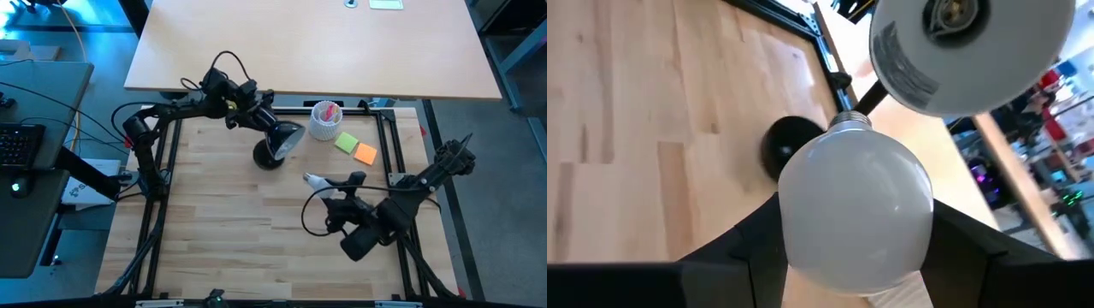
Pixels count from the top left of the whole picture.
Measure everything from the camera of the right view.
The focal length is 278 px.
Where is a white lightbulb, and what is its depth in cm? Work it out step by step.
Position in the image: (855, 212)
Opposite edges: (789, 160), (922, 264)
Apparent size = √((922 - 789)² + (264 - 160)²) = 169 px
Real size ≈ 5.2 cm
Distance from the camera = focal length · real size / apparent size = 278 · 5.2 / 169 = 8.6 cm
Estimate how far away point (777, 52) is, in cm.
63.2
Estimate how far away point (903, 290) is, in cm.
40.4
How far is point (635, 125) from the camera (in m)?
0.34
